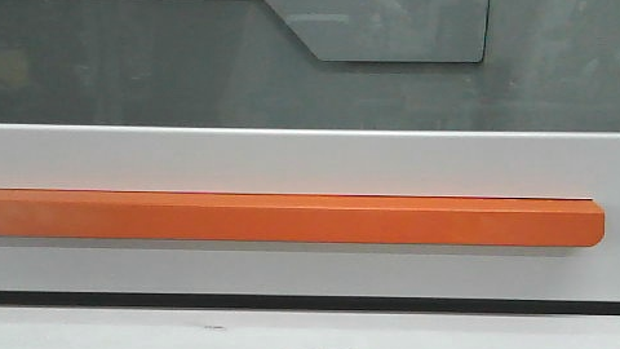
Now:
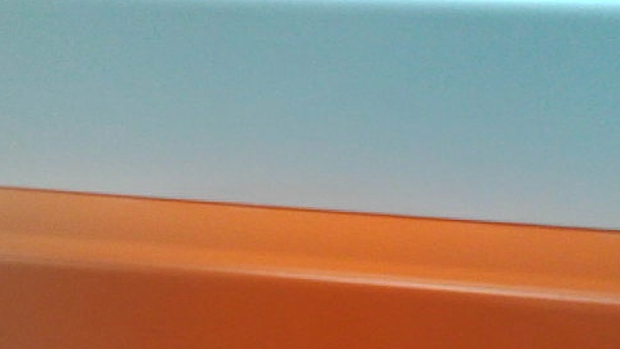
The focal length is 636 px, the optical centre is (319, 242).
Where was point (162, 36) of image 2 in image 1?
[201, 137]
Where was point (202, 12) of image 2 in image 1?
[213, 130]
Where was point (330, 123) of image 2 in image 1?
[249, 159]
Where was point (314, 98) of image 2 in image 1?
[244, 152]
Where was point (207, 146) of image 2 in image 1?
[213, 168]
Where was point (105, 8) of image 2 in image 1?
[185, 129]
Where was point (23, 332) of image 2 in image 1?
[164, 218]
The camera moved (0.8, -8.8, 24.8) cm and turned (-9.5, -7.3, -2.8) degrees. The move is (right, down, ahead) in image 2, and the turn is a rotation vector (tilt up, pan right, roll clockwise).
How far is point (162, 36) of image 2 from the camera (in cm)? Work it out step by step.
Match in image 1: (201, 137)
Lens distortion: small
Without the rotation = (201, 137) rotated by (9.5, 7.3, 2.8) degrees = (288, 23)
Disparity in x = 288 - 162 = 126 px
Pixels from centre = 288 - 319 = -31 px
Depth = (focal length * move right - pixels from centre * move ahead) / disparity = (636 * 0.8 - (-31) * 24.8) / 126 = (508.8 - (-768.8)) / 126 = 1277.6 / 126 = 10.1 cm
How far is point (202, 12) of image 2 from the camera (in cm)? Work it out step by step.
Match in image 1: (213, 130)
Lens distortion: small
Without the rotation = (213, 130) rotated by (9.5, 7.3, 2.8) degrees = (301, 16)
Disparity in x = 301 - 202 = 99 px
Pixels from centre = 301 - 319 = -18 px
Depth = (focal length * move right - pixels from centre * move ahead) / disparity = (636 * 0.8 - (-18) * 24.8) / 99 = (508.8 - (-446.4)) / 99 = 955.2 / 99 = 9.6 cm
